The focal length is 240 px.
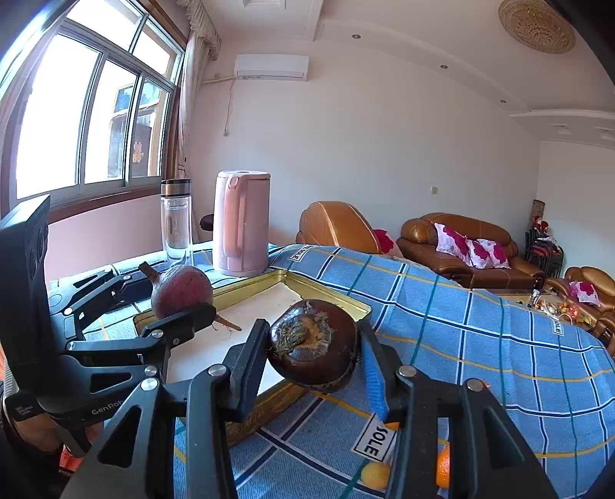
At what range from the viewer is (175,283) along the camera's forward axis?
14.2 cm

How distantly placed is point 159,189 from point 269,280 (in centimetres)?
178.0

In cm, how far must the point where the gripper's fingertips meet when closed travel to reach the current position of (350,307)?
24.4

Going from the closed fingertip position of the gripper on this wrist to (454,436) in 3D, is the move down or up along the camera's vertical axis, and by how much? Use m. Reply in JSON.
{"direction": "down", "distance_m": 0.019}

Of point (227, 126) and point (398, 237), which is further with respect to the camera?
point (398, 237)

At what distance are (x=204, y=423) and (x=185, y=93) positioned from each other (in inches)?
98.23

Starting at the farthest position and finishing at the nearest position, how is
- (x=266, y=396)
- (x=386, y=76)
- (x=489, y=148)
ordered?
(x=489, y=148)
(x=386, y=76)
(x=266, y=396)

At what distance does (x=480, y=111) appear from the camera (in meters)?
2.170

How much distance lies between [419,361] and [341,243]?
106.4 centimetres

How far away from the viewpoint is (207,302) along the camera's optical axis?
154 millimetres

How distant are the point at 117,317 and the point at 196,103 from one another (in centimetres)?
270.4

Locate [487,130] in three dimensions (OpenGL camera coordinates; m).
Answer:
(2.578, 1.945, -2.274)

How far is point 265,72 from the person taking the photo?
1.840 meters

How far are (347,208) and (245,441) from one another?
1.508m

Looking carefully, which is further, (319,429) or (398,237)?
(398,237)

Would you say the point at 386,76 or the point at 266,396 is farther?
the point at 386,76

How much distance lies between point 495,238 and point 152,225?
384.7 cm

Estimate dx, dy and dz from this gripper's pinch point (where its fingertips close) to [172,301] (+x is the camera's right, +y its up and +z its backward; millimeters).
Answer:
(-94, 11, -9)

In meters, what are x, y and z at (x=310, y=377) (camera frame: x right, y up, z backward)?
(0.000, -0.048, -0.091)

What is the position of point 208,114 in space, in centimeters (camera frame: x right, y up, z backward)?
(-112.1, 165.5, -204.2)

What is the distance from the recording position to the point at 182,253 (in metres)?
0.419

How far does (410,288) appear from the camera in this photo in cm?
42.6

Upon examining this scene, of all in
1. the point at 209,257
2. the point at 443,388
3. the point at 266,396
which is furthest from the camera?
the point at 209,257

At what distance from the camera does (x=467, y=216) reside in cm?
268.2

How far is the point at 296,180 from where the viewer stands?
243.1 cm

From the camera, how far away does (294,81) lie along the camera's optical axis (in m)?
2.002

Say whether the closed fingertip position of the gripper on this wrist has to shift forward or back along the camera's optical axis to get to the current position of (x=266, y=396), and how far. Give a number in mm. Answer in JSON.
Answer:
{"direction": "forward", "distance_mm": 48}
